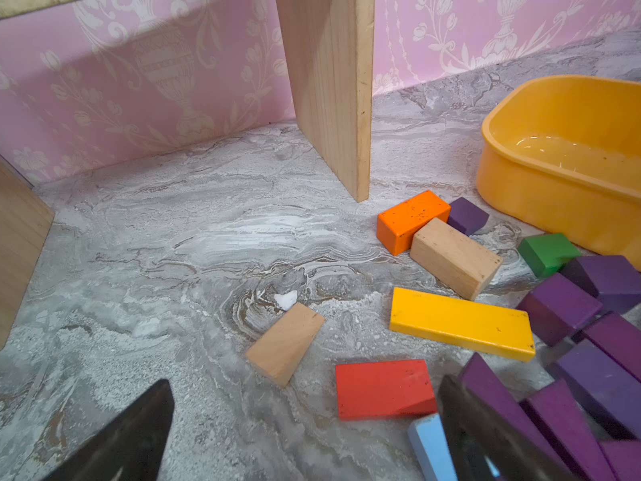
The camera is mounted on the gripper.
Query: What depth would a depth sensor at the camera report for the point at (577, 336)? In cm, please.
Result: 19.5 cm
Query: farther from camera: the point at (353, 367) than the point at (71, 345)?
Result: no
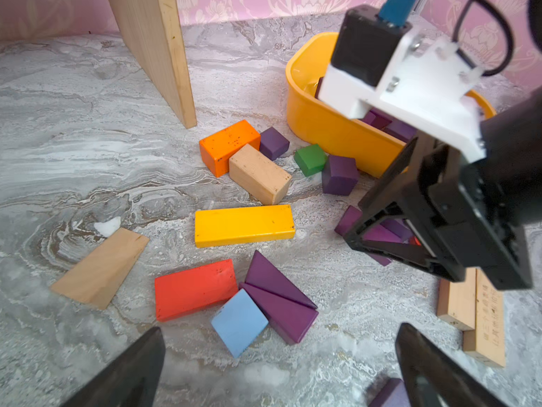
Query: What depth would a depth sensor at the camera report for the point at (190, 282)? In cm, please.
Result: 19.0 cm
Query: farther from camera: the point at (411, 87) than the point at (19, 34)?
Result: no
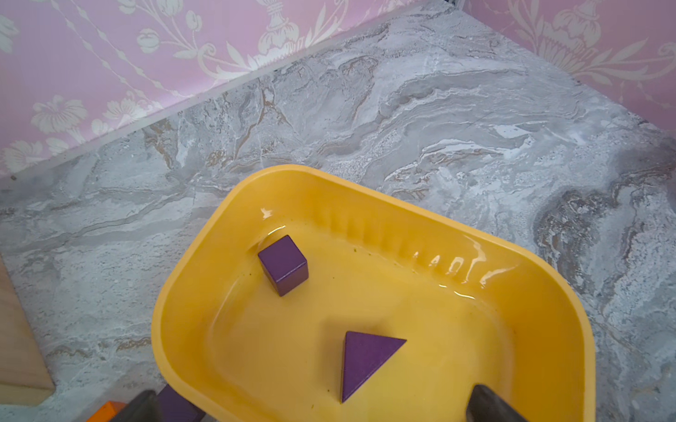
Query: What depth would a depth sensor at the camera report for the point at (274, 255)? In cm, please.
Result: 23.9 cm
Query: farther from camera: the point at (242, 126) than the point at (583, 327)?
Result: yes
